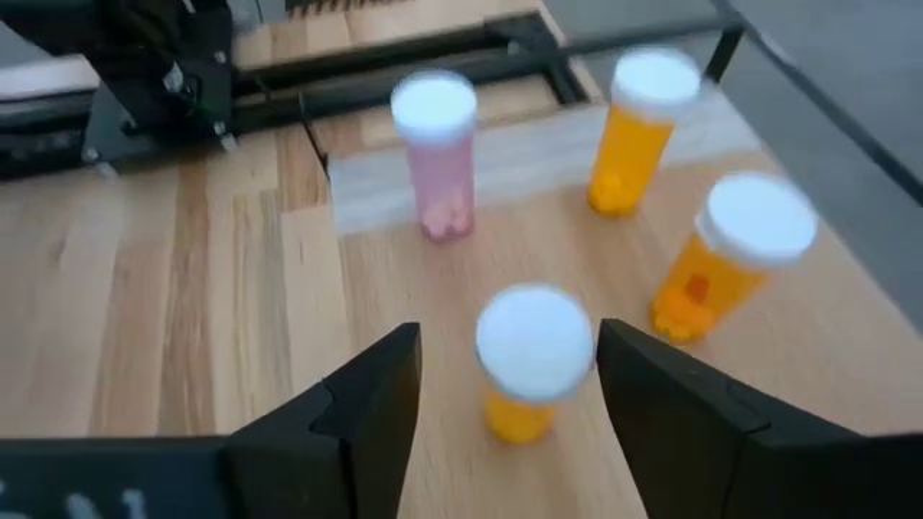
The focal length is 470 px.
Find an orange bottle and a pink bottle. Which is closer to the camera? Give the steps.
Orange bottle: at (531, 361), depth ≈ 9.9 cm
Pink bottle: at (437, 152), depth ≈ 14.6 cm
Comparison: 9.9 < 14.6
Closer to the camera: orange bottle
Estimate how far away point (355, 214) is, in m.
0.197
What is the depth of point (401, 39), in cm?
47.7
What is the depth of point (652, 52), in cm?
15.4
